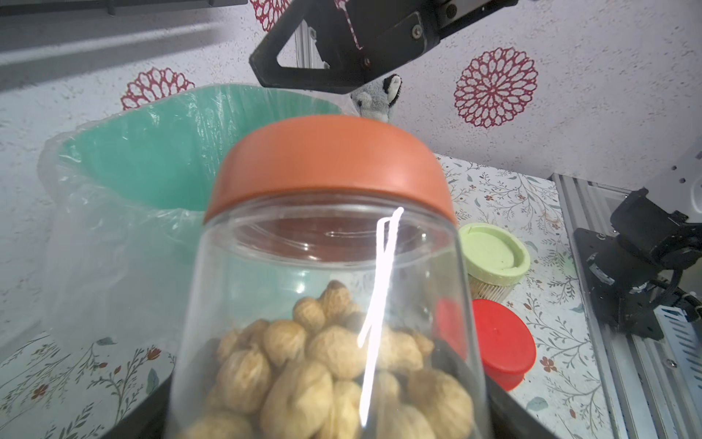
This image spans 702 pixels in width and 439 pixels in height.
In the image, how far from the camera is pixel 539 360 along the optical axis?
1.048 ft

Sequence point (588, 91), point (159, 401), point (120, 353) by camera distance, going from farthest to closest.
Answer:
point (588, 91), point (120, 353), point (159, 401)

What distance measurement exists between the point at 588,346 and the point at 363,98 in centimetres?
51.2

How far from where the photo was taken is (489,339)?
0.727ft

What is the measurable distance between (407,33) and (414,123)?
645 millimetres

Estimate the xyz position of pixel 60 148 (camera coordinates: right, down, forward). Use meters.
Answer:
(-0.220, -0.052, 0.197)

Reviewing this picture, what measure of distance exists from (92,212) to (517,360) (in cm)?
32.9

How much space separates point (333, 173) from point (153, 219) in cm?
12.6

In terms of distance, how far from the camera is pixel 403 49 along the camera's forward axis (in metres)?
0.139

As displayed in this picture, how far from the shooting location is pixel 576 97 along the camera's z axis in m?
0.536

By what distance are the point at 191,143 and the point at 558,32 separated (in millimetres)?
706

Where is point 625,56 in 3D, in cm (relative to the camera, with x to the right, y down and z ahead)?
(56.6, -29.1, 47.6)

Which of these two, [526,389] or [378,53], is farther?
[526,389]

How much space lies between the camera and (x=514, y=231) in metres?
0.477

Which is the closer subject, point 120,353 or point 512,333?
point 512,333

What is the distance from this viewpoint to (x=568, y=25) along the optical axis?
0.482m

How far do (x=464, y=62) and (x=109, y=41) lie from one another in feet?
2.271

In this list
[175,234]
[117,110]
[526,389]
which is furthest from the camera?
[117,110]

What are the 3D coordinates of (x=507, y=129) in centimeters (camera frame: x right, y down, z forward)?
(44.6, -21.1, 62.7)

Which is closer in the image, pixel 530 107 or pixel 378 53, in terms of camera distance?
pixel 378 53

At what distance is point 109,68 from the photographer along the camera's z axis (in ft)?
1.231

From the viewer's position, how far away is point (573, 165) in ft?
1.997

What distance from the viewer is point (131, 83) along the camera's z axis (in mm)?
409
